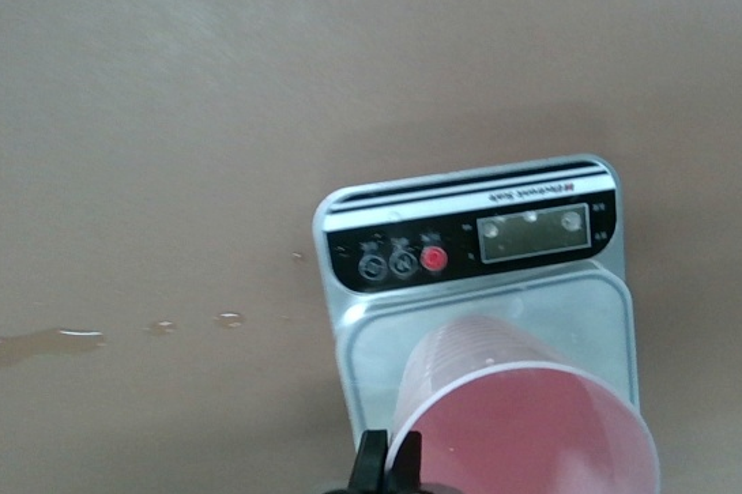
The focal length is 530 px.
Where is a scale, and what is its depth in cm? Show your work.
Pixel: (518, 244)
Opposite edges: (332, 317), (622, 278)
Size in pixels = √((622 − 332)² + (317 − 278)²) = 293 px
True size ≈ 14.2 cm
Distance = focal length × true size ÷ size in pixels = 530 × 14.2 ÷ 293 = 25.7 cm
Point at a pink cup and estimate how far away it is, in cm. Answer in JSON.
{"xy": [520, 427], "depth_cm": 23.5}
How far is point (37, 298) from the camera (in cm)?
25.8
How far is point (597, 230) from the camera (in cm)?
26.0
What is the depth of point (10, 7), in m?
0.227
